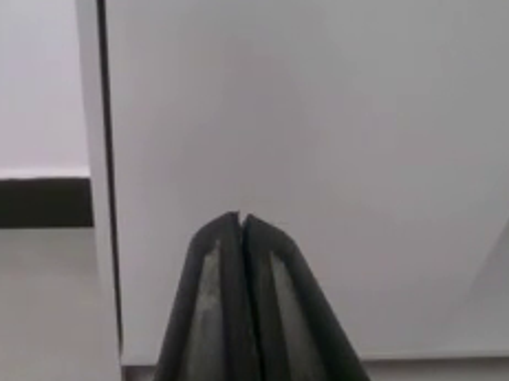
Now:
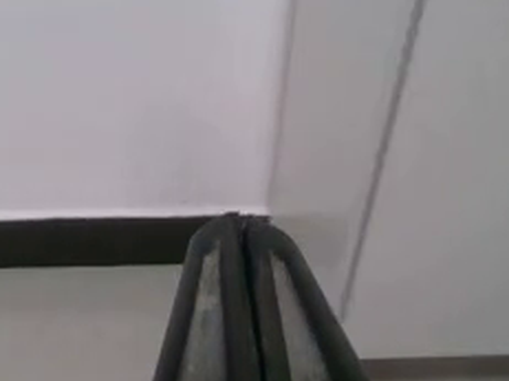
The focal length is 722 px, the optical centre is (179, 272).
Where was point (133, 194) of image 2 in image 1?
out of view
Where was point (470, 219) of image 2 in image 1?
hidden
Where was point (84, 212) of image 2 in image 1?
out of view
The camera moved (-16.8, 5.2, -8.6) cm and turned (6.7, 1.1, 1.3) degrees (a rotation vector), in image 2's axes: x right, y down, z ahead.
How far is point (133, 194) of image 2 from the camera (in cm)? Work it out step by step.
Match in image 1: out of view, so can't triangulate
Depth ≈ 73.2 cm
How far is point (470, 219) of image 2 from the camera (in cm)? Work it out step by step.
Match in image 1: hidden, so can't triangulate
Depth ≈ 47.3 cm
